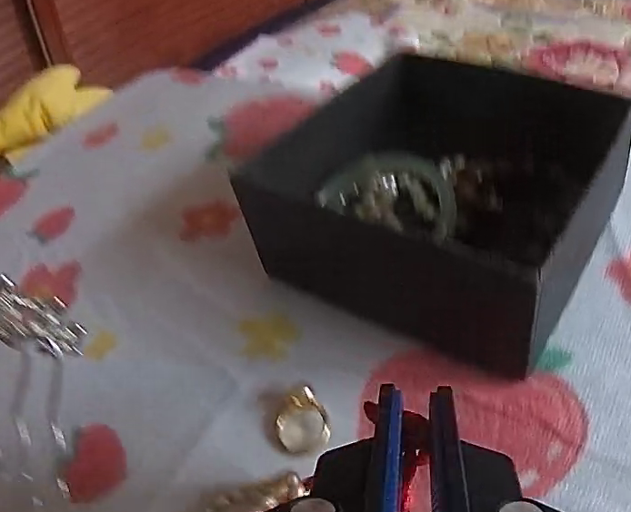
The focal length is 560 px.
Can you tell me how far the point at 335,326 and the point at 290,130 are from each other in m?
0.085

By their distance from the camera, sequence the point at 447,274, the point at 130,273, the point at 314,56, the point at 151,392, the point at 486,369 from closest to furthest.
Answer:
the point at 447,274, the point at 486,369, the point at 151,392, the point at 130,273, the point at 314,56

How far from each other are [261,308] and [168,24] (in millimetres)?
969

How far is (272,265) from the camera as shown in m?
0.245

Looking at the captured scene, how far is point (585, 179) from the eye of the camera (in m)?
0.239

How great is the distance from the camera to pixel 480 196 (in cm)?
25.2

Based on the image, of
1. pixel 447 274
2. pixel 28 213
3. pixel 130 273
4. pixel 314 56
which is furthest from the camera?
pixel 314 56

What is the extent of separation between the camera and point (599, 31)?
3.357 feet

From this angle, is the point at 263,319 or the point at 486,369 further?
the point at 263,319

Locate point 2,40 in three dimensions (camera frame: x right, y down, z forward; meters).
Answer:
(-0.549, -0.359, 0.797)

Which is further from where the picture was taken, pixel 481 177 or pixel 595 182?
pixel 481 177

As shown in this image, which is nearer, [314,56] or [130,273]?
[130,273]

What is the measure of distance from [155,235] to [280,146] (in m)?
0.104

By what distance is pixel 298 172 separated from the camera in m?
0.245

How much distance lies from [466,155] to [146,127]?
24.2 cm

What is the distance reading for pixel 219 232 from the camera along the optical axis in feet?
0.942

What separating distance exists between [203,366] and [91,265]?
110mm

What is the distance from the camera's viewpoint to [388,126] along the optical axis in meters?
0.285

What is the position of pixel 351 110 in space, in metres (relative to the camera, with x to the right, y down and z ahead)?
(0.016, -0.070, 0.262)

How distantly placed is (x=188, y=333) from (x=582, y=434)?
0.538ft

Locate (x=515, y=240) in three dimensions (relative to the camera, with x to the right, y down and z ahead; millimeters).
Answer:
(85, -7, 230)

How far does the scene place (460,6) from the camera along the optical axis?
3.851 ft

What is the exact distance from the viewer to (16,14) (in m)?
0.799
